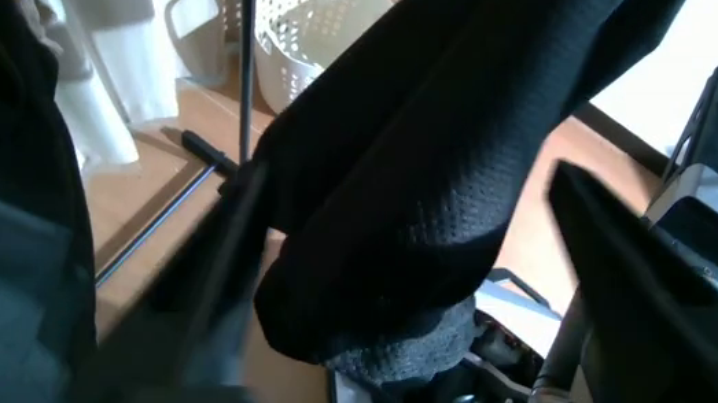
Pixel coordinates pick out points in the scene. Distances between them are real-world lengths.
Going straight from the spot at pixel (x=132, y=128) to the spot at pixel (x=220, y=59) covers 30.3 cm.
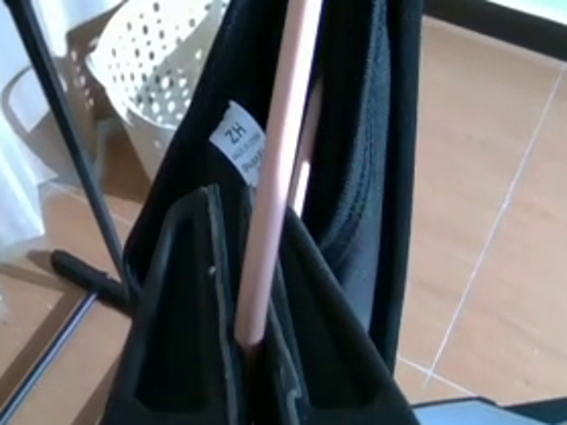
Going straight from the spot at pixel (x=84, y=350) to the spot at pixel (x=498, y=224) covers 83.7 cm.
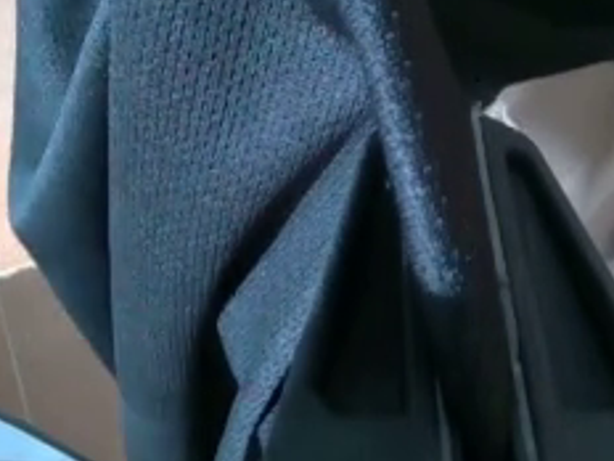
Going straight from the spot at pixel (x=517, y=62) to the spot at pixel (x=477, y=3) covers 5.8 cm.
